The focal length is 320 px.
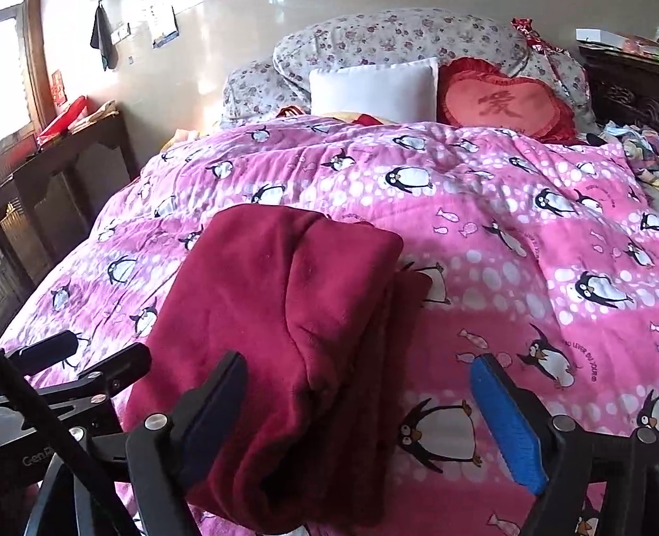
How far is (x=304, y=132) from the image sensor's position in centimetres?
58.4

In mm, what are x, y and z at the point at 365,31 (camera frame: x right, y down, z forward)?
(101, -791, 862)

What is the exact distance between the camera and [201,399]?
0.268 feet

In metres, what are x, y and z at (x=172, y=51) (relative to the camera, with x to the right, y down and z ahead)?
(-0.859, -1.127, 1.272)

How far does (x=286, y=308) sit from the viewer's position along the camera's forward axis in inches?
7.98

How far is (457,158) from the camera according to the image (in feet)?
1.447

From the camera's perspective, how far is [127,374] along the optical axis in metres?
0.137

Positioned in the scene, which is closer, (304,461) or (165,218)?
(304,461)

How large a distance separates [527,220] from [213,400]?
361 millimetres

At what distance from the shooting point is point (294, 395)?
0.467 feet

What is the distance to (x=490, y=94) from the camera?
2.481 feet

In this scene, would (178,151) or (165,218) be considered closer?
(165,218)

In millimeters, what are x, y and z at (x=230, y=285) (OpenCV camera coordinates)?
(-74, 13, 232)

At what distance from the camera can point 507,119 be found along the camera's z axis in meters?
0.710

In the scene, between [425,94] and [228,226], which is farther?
[425,94]

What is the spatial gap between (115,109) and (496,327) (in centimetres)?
222.5

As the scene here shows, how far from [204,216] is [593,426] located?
50.5 cm

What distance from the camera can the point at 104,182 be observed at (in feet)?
6.099

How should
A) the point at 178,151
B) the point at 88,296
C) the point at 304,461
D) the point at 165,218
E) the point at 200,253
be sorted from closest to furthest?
the point at 304,461 → the point at 200,253 → the point at 88,296 → the point at 165,218 → the point at 178,151

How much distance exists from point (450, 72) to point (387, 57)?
20.9cm

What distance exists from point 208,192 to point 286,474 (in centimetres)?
42.3

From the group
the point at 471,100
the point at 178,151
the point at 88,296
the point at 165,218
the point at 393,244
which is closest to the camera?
the point at 393,244

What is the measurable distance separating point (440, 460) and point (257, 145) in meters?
0.545
